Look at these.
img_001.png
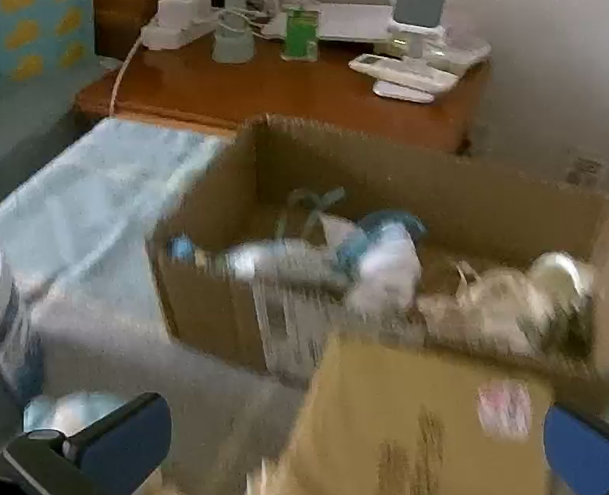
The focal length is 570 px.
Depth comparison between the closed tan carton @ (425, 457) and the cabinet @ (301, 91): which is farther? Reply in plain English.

In this photo, of the closed tan carton @ (425, 457) and the cabinet @ (301, 91), the more distant one is the cabinet.

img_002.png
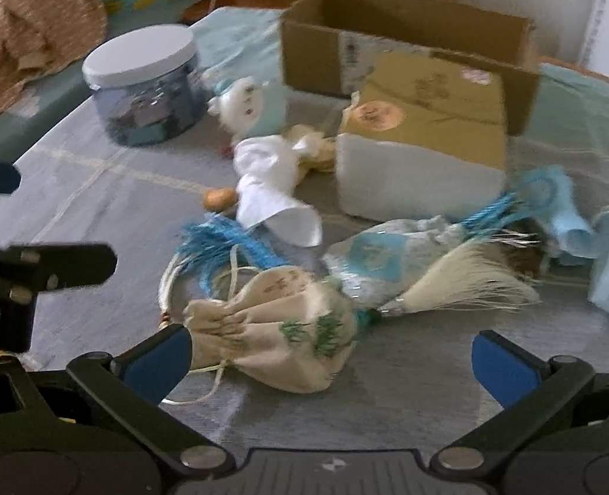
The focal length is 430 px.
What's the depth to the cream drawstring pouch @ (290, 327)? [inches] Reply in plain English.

The cream drawstring pouch @ (290, 327) appears at a camera distance of 7.1 inches.

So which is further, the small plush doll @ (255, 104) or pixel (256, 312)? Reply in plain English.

For the small plush doll @ (255, 104) versus pixel (256, 312), the deeper object is the small plush doll @ (255, 104).

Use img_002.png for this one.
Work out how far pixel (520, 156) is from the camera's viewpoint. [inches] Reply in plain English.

Along the camera's viewing axis, pixel (520, 156) is 12.2 inches out.

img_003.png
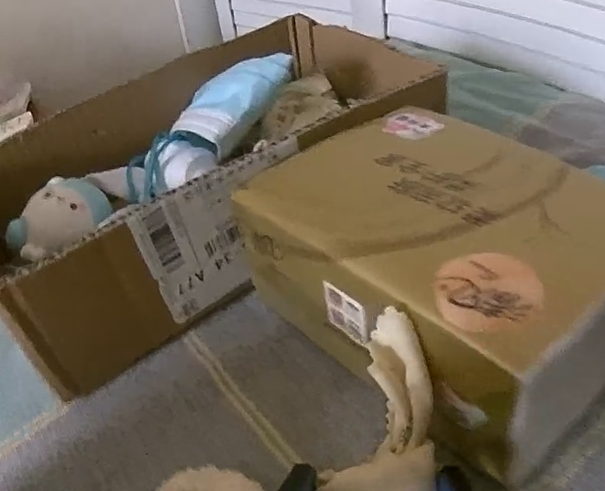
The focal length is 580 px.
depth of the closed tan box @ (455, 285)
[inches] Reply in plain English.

The depth at the closed tan box @ (455, 285) is 6.0 inches.

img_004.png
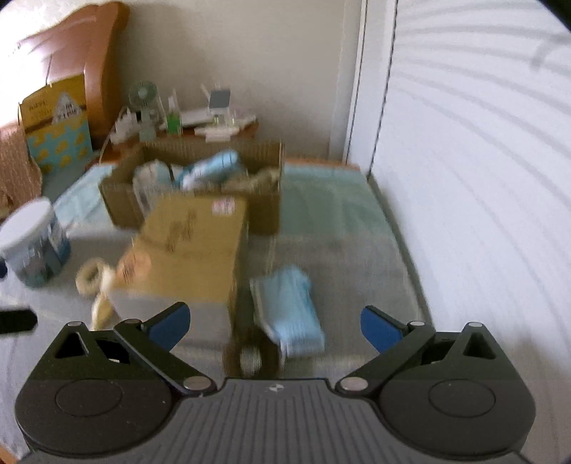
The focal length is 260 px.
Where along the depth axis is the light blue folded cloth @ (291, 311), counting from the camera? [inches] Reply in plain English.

The light blue folded cloth @ (291, 311) sits 7.4 inches from the camera.

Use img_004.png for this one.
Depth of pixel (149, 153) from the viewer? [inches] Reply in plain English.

Measured from the camera, pixel (149, 153) is 14.5 inches away.

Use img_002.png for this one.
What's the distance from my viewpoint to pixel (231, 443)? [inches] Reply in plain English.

Judging by eye, pixel (231, 443) is 7.1 inches from the camera.

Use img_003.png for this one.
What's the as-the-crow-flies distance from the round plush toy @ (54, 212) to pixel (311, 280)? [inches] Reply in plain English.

Pixel (311, 280) lies at a distance from the round plush toy @ (54, 212) of about 5.1 inches.

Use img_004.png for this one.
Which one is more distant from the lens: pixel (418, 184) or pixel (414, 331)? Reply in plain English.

Comparing how far pixel (418, 184) and pixel (414, 331) are from the camera, the farther is pixel (418, 184).

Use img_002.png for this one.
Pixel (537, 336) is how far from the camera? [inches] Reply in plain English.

The camera is separated from pixel (537, 336) by 8.1 inches.

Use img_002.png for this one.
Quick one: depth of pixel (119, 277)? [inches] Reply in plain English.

The depth of pixel (119, 277) is 9.7 inches.

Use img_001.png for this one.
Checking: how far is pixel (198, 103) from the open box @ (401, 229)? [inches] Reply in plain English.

The open box @ (401, 229) lies at a distance from pixel (198, 103) of about 17.2 inches.

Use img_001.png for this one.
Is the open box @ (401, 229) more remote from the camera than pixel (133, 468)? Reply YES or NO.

YES

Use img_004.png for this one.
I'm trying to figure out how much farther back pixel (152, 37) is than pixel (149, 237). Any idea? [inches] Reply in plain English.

The camera's distance to pixel (152, 37) is greater than its distance to pixel (149, 237) by 19.0 inches.

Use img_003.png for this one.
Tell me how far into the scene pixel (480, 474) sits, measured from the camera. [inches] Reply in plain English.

The distance between the lens and pixel (480, 474) is 6.5 inches.

